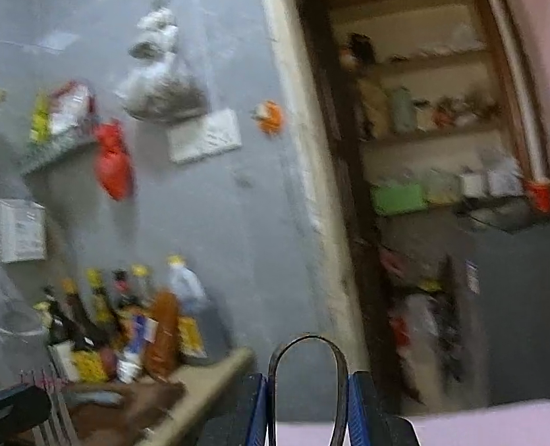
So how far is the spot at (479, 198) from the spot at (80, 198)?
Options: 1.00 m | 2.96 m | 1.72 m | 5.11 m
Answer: 1.72 m
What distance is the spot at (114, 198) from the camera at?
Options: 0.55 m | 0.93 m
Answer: 0.93 m
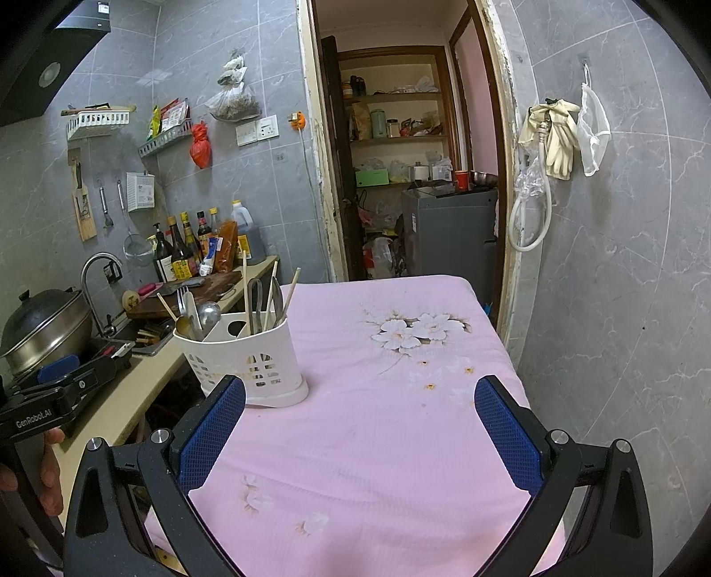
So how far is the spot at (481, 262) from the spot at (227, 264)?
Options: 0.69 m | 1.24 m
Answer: 1.24 m
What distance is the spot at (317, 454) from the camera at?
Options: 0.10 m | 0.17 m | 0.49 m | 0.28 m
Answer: 0.28 m
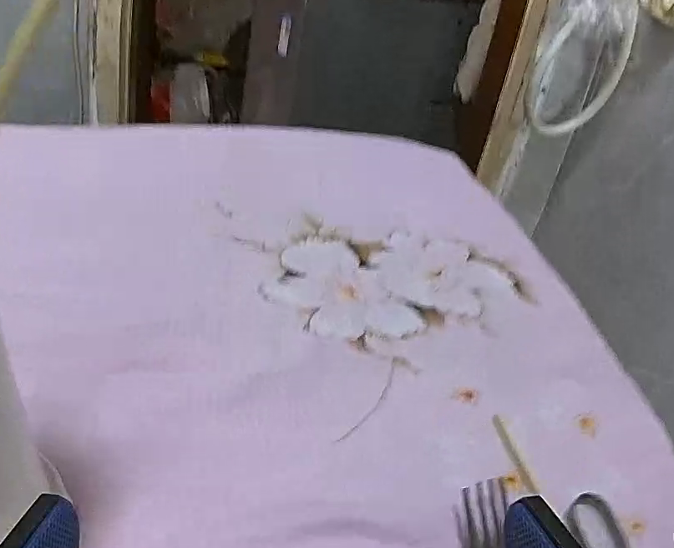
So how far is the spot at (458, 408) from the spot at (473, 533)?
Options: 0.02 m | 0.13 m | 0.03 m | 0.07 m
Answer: 0.07 m
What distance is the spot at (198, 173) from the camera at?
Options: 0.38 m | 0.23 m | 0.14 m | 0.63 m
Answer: 0.38 m
